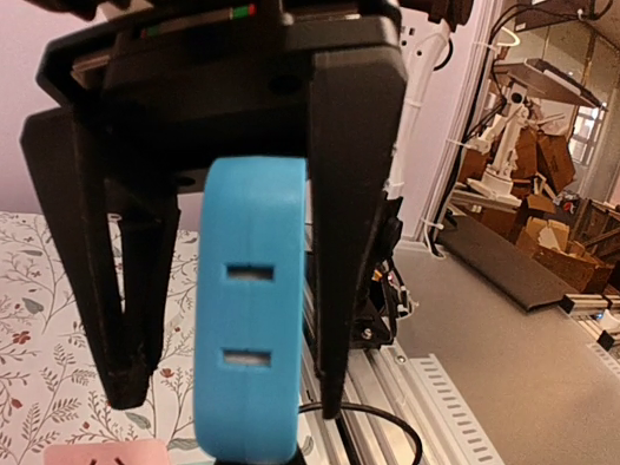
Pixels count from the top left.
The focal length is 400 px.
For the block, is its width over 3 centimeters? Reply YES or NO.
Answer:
NO
